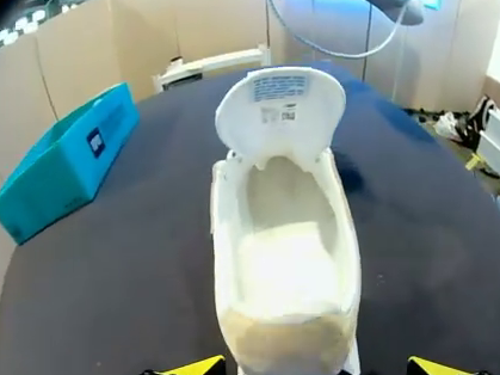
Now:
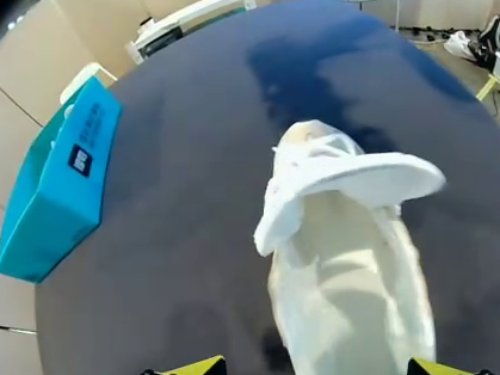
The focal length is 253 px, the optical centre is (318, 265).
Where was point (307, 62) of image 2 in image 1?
hidden
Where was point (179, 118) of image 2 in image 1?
[186, 136]
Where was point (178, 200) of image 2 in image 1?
[168, 190]
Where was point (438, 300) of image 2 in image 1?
[387, 284]
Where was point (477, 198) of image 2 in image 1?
[430, 209]
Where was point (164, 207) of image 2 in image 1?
[154, 194]
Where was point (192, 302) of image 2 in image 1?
[153, 266]
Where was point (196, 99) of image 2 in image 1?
[203, 124]
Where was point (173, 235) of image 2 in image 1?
[155, 214]
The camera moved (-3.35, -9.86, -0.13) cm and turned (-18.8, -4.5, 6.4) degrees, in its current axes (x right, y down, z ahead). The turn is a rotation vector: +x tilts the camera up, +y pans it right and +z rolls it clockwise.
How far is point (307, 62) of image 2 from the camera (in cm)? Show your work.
Match in image 1: hidden, so can't triangulate
Depth ≈ 32.5 cm
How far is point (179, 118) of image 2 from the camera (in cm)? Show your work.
Match in image 1: (186, 136)
Lens distortion: too large to triangulate
Depth ≈ 32.3 cm
